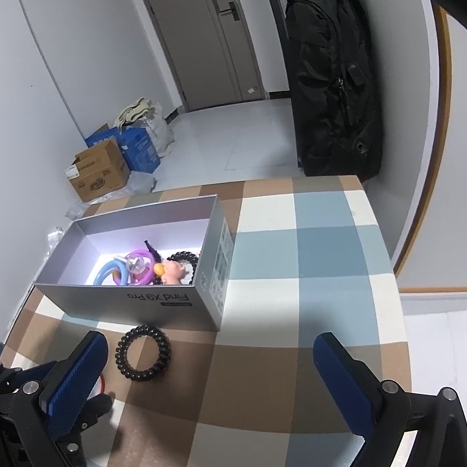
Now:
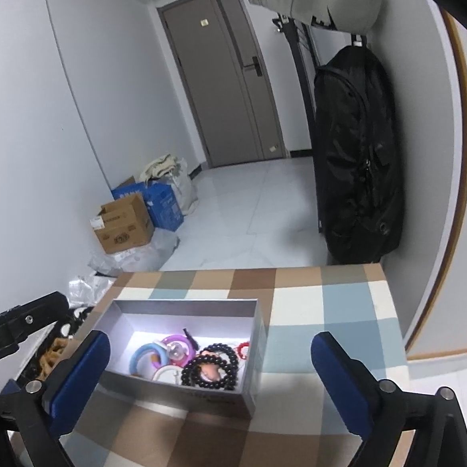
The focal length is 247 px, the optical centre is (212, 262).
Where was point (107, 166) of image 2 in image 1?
[80, 116]
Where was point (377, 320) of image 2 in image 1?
[356, 225]
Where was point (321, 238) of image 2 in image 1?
[301, 173]
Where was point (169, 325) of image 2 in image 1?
[131, 239]
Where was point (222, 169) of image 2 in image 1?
[200, 112]
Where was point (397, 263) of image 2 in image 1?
[378, 191]
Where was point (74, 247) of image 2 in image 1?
[51, 199]
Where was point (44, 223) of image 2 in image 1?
[19, 180]
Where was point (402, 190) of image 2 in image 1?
[380, 113]
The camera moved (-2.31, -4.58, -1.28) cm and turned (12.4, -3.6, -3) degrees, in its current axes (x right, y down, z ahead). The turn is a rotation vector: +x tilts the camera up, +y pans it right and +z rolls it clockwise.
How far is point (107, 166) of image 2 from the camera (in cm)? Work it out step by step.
Same point in image 1: (80, 116)
Lens distortion: too large to triangulate
Depth by eye ~ 131.4 cm
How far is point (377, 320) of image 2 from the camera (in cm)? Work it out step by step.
Same point in image 1: (356, 225)
Lens distortion: too large to triangulate
Depth by eye ~ 22.2 cm
